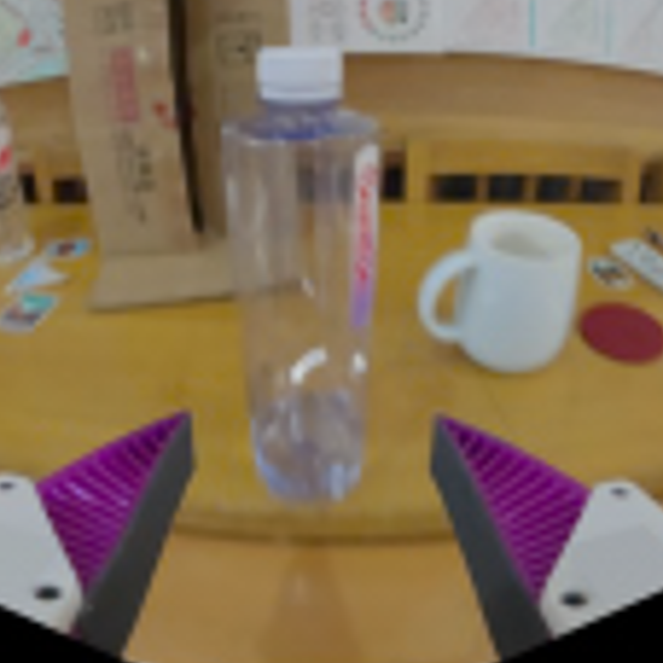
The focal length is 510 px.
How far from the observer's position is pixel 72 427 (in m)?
0.322

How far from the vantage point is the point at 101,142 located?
0.440 metres

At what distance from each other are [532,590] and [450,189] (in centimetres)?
67.1

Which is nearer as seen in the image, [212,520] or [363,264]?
[363,264]

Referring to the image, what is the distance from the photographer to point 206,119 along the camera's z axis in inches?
18.95

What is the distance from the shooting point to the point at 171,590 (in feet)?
0.883

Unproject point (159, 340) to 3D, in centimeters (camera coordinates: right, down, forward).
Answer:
(-14.1, 1.1, 40.6)

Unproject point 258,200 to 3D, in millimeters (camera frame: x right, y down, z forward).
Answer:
(-27, -48, 184)

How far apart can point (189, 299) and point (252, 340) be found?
0.245 m

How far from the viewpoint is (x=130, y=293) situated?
45.4 centimetres

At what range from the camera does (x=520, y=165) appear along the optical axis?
64.1 cm

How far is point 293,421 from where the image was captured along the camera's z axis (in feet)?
0.796

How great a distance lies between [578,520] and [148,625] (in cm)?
25.5

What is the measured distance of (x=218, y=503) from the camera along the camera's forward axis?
28.6 cm

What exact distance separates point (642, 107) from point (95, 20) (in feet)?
2.395

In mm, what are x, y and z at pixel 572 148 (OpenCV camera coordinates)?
(343, -242, 623)

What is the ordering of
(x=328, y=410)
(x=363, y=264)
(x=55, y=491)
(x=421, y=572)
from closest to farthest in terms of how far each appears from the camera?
(x=55, y=491) → (x=363, y=264) → (x=328, y=410) → (x=421, y=572)

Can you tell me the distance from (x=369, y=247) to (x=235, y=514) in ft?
0.597

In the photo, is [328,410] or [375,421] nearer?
[328,410]

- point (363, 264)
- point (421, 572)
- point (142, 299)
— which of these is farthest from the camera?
point (142, 299)

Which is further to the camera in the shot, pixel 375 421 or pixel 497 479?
pixel 375 421

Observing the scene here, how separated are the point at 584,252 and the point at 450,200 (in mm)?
238

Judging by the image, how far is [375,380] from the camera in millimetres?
371
